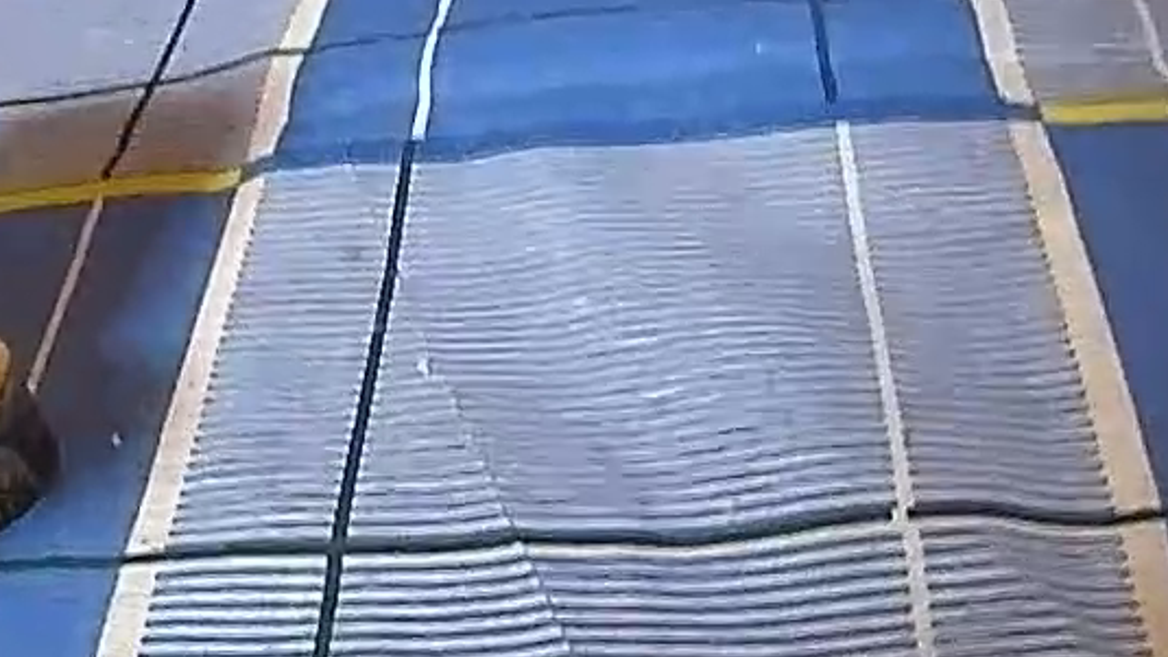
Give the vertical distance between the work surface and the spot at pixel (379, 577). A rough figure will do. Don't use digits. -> zero inches
